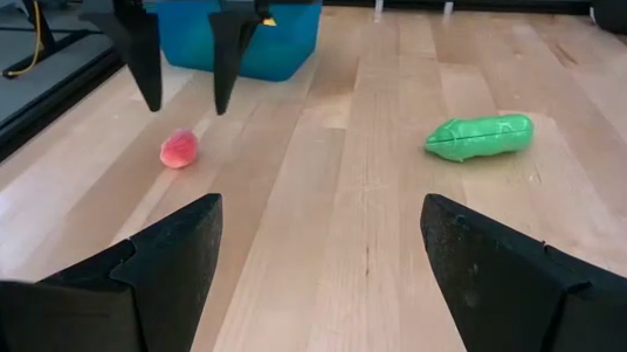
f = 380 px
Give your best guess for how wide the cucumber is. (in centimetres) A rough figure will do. 3
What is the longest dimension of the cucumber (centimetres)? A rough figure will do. 8
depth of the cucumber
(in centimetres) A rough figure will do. 29
